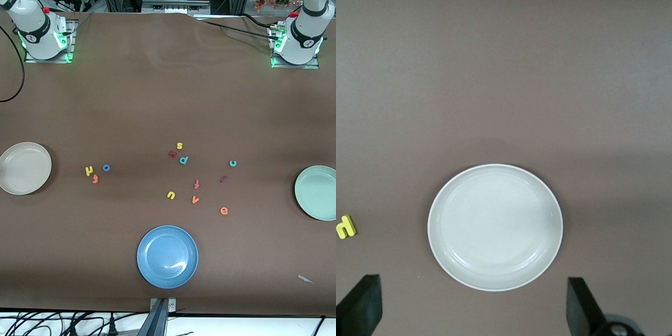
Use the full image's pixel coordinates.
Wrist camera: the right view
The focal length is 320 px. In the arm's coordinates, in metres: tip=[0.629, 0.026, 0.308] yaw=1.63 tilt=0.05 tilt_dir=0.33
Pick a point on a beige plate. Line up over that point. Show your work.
Beige plate: pixel (494, 227)
Where the gripper would land: (486, 177)
Error right in the image ≈ 0.012 m
Error up in the image ≈ -0.081 m
Image right, in the arm's axes = (cos(yaw), sin(yaw)) = (cos(1.63), sin(1.63)) = (-0.059, 0.998)
Image up, in the arm's axes = (-sin(yaw), cos(yaw)) = (-0.998, -0.059)
Move = error right × image right + error up × image up = 0.012 × (-0.059, 0.998) + (-0.081) × (-0.998, -0.059) = (0.080, 0.017) m
New position = tip + move = (0.629, 0.026) + (0.080, 0.017) = (0.709, 0.043) m
Length of the move = √(0.080² + 0.017²) = 0.082 m
Lined up before the move (within 0.02 m)? 0.082 ≥ 0.02, so no
